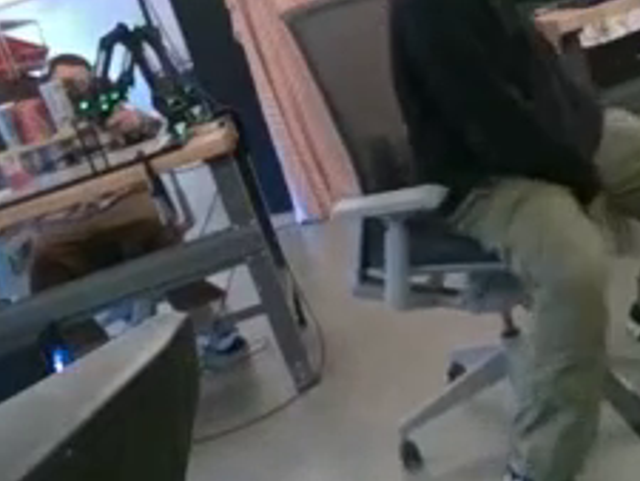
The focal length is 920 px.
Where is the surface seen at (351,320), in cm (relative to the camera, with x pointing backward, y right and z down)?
(-341.1, 12.6, 28.9)

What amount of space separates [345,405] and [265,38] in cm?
275.9

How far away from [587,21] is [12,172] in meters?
1.872

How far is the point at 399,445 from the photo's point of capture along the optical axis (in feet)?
7.664

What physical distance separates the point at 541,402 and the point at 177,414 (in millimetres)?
1692

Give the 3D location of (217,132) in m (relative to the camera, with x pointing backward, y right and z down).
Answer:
(-2.904, -0.306, -0.336)

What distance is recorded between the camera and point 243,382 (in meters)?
3.173

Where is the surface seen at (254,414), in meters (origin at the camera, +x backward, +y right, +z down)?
(-2.899, -0.189, 0.530)

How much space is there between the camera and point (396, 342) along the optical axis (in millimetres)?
3043

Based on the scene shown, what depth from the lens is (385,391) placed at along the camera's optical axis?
2.728 metres

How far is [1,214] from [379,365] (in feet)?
3.939

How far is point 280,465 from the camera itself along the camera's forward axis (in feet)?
8.219

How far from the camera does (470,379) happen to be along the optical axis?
7.767 feet

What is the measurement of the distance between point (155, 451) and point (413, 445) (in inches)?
88.28

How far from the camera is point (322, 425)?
8.670 feet

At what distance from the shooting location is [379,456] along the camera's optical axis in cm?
236.4

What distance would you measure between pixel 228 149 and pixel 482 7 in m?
1.507

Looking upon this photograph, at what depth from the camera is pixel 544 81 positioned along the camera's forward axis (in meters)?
1.608
